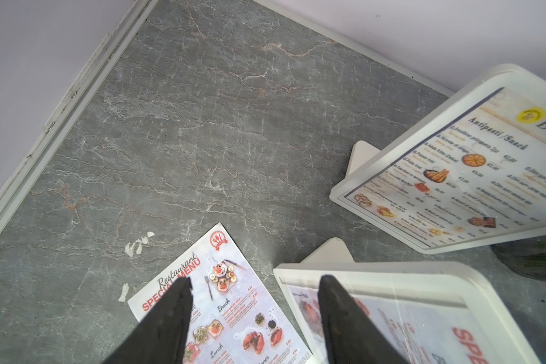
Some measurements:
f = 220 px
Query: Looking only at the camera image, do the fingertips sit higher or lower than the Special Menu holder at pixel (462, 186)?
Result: lower
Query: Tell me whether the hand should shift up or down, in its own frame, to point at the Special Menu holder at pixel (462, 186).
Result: down
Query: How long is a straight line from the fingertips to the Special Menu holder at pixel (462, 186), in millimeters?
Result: ~249mm
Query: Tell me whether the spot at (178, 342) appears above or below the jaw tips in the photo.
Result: below
